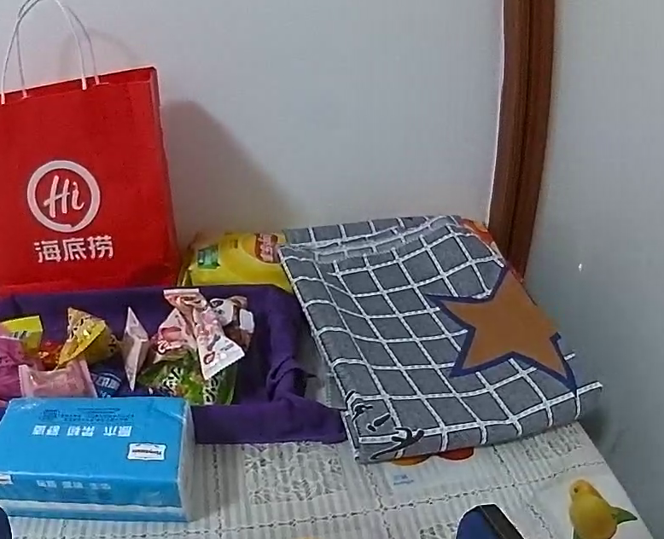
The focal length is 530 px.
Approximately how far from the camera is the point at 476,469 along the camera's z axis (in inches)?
16.03

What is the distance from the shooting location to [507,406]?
1.477 feet

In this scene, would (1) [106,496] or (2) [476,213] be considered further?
(2) [476,213]

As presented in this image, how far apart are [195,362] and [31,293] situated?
0.873 ft

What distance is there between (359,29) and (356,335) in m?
0.393

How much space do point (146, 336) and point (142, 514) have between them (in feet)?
0.660

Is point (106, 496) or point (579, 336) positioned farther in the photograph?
point (579, 336)

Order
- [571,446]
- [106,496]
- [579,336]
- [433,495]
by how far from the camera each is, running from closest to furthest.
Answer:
[106,496]
[433,495]
[571,446]
[579,336]

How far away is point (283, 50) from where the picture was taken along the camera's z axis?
0.619 metres

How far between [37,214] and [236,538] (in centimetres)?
40.7

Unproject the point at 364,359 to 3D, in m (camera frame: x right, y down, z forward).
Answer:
(0.030, 0.080, 0.471)

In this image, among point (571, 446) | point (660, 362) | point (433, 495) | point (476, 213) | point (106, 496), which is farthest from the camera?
point (476, 213)

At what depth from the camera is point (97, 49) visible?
0.558m

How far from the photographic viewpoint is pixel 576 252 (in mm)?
640

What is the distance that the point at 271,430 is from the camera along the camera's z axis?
1.370 ft

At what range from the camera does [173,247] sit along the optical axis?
58.8 cm

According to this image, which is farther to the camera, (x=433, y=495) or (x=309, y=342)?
(x=309, y=342)

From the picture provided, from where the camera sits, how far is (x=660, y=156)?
1.557 feet

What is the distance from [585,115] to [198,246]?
516mm

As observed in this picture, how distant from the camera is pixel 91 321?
44.5 centimetres

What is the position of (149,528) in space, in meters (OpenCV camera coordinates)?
(-0.129, 0.187, 0.331)

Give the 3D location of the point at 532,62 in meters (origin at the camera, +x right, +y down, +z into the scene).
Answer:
(0.279, -0.286, 0.644)

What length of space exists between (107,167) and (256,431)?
31.1 cm
